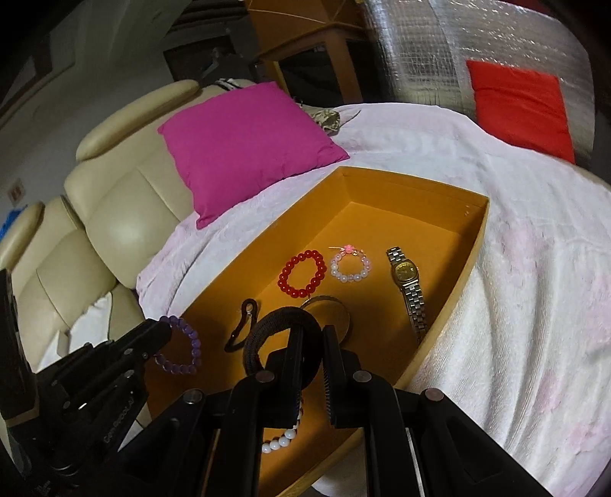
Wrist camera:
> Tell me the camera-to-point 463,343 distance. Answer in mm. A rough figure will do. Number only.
160
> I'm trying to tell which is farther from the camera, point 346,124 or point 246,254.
point 346,124
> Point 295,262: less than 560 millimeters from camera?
yes
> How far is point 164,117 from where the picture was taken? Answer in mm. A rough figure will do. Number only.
567
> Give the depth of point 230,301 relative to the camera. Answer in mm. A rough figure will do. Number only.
257
